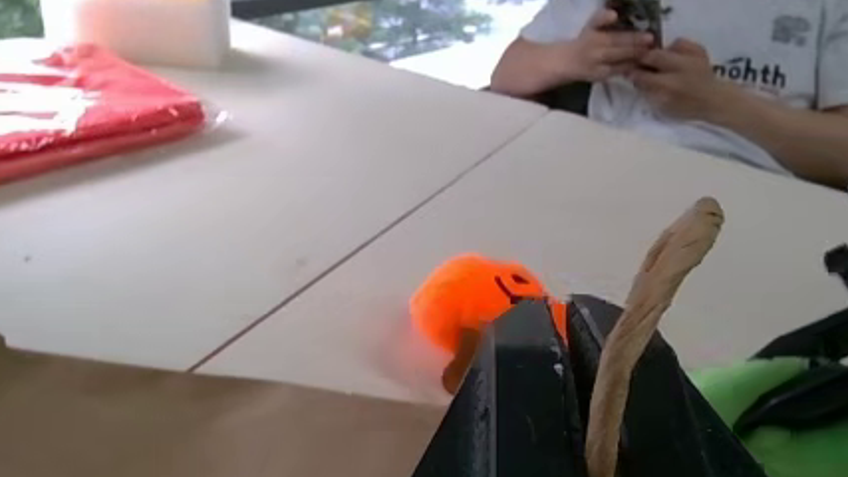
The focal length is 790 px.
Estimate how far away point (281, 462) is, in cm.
29.1
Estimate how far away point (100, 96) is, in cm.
56.5
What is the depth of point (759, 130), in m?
0.952
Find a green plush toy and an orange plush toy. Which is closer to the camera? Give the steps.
Green plush toy: pixel (847, 456), depth ≈ 31.4 cm
Orange plush toy: pixel (467, 293), depth ≈ 36.3 cm
Compare the depths: 31.4 < 36.3
Closer to the camera: green plush toy
